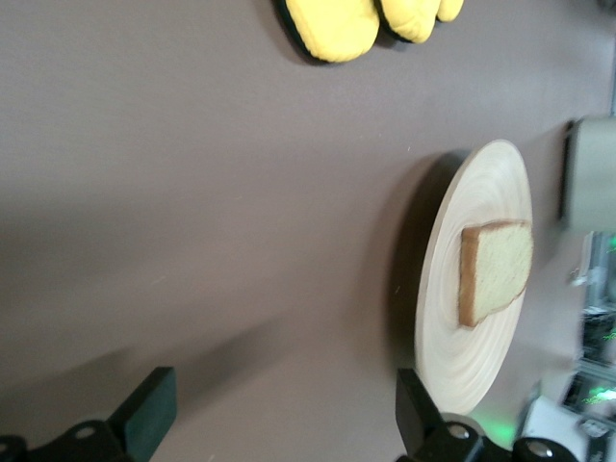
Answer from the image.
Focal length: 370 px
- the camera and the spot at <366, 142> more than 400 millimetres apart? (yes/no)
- no
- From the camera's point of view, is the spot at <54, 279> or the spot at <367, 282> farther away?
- the spot at <367, 282>
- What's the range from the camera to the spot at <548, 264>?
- about 767 millimetres
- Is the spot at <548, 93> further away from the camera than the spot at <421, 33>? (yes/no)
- yes
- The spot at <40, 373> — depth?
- about 141 millimetres
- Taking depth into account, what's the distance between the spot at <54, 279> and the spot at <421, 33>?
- about 256 millimetres
